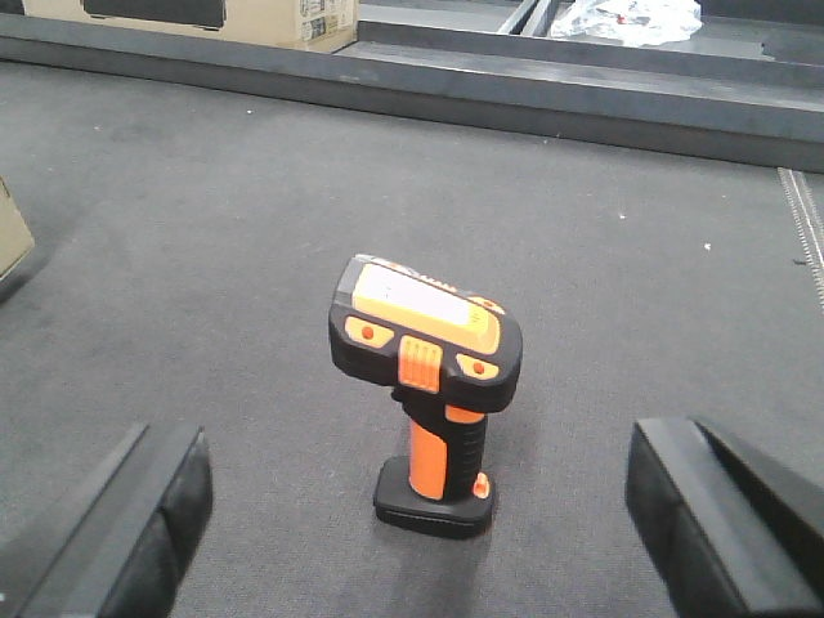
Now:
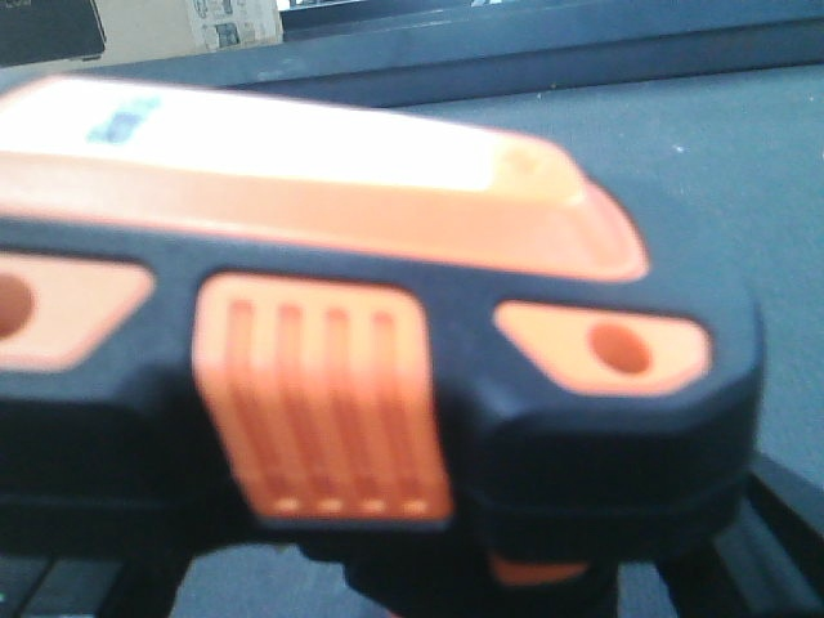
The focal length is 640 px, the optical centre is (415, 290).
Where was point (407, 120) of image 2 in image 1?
[452, 300]
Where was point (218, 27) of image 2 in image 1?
[313, 22]
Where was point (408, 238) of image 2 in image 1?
[448, 337]
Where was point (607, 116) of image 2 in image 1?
[585, 175]
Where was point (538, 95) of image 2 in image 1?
[545, 141]
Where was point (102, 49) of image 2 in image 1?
[221, 25]
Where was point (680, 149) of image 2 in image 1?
[622, 217]
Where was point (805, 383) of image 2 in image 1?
[622, 382]
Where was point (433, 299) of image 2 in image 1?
[445, 349]
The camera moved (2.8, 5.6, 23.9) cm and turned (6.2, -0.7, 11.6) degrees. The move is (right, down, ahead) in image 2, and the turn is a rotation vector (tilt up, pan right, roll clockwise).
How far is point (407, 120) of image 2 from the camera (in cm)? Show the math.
In image 1: (452, 300)
Lens distortion: small
Corrected for the turn = (452, 300) rotated by (-6.2, 0.7, -11.6) degrees = (468, 361)
Disparity in y = 361 - 120 = 241 px
Pixels from centre = 361 - 290 = 71 px
Depth = (focal length * move down - pixels from centre * move ahead) / disparity = (640 * 5.6 - 71 * 23.9) / 241 = (3584 - 1696.9) / 241 = 1887.1 / 241 = 7.8 cm
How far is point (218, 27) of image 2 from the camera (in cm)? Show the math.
In image 1: (313, 22)
Lens distortion: small
Corrected for the turn = (313, 22) rotated by (-6.2, 0.7, -11.6) degrees = (282, 124)
Disparity in y = 124 - 27 = 97 px
Pixels from centre = 124 - 290 = -166 px
Depth = (focal length * move down - pixels from centre * move ahead) / disparity = (640 * 5.6 - (-166) * 23.9) / 97 = (3584 - (-3967.4)) / 97 = 7551.4 / 97 = 77.8 cm
